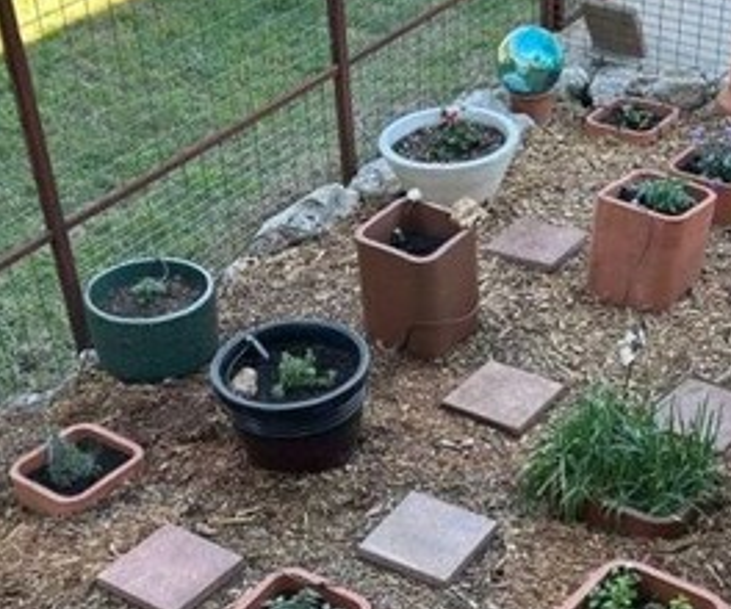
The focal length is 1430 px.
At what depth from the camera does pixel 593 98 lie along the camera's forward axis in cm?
656

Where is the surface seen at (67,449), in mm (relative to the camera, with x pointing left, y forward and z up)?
(937, 4438, -456)

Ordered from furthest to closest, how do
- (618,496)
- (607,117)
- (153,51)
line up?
(153,51)
(607,117)
(618,496)

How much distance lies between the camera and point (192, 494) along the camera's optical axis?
14.5ft

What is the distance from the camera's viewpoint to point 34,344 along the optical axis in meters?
5.49

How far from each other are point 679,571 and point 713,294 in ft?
4.90

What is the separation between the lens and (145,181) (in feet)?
16.8

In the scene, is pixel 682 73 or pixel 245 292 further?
pixel 682 73

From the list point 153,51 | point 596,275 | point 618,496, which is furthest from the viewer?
point 153,51

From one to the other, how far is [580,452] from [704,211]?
51.1 inches

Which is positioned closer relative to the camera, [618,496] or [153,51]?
[618,496]

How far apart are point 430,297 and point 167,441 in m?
1.01

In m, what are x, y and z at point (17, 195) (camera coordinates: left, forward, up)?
(1.57, 6.47, 0.49)

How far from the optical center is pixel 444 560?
409 cm

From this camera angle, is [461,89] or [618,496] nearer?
[618,496]

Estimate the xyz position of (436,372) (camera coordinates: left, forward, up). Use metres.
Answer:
(-0.24, 4.92, -0.24)

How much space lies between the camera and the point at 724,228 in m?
5.59

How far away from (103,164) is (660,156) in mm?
2485

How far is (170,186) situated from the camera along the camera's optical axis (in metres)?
6.39

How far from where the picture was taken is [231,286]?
545cm

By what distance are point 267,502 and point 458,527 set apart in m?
0.60

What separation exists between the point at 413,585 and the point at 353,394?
2.11 feet

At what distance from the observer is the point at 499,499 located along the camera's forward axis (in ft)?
14.2
